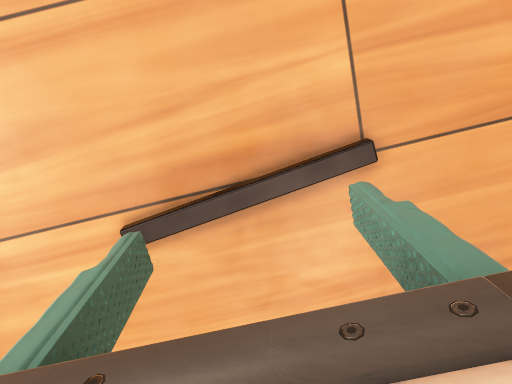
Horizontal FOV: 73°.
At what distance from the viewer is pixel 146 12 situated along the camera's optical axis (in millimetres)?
205

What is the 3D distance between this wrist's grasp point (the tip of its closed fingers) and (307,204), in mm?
75

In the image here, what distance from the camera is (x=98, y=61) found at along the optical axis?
211 mm

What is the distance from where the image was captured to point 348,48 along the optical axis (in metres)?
0.22

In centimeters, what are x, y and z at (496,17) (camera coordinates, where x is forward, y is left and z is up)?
(21.6, -15.0, 10.9)

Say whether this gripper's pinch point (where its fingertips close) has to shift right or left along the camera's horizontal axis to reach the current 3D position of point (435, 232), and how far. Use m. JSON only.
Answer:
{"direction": "right", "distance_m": 0.062}

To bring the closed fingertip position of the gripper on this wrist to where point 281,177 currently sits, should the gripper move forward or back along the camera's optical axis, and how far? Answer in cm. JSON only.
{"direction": "forward", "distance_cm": 4.3}

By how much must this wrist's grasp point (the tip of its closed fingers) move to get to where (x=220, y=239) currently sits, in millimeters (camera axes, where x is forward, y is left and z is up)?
(66, 22, -15)

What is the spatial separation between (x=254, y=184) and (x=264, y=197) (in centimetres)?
1.1

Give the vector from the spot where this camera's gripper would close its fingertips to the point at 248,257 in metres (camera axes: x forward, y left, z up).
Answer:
(0.071, 0.001, -0.029)

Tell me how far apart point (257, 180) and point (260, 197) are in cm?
1.2

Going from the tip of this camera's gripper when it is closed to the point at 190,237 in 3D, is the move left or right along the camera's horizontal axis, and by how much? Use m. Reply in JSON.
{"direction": "left", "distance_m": 0.043}

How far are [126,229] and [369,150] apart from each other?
0.556ft

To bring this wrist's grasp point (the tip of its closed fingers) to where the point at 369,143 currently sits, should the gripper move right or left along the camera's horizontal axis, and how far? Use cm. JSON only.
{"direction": "right", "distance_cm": 7.8}

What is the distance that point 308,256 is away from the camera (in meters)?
0.26

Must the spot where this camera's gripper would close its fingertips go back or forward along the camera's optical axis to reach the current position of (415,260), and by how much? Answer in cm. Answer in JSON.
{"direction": "back", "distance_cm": 7.6}

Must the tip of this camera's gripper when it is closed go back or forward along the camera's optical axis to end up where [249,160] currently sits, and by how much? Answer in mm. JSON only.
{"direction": "forward", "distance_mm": 50}

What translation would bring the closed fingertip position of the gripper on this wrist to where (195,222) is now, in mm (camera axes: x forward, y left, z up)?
(49, 37, -1)

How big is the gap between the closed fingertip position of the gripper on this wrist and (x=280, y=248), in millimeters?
77

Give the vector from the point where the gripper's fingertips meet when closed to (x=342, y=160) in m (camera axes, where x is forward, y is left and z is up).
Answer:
(0.042, -0.061, 0.040)
